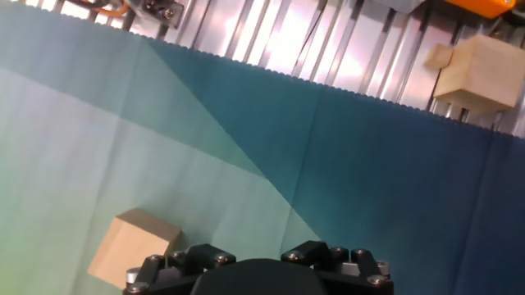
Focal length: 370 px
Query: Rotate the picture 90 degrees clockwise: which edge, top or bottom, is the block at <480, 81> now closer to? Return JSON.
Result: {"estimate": "bottom"}
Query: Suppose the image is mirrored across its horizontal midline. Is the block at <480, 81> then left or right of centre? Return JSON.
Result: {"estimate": "right"}
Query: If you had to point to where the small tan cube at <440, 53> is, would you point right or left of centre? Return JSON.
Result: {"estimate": "right"}
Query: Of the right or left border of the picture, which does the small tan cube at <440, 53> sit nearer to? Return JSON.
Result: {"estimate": "right"}
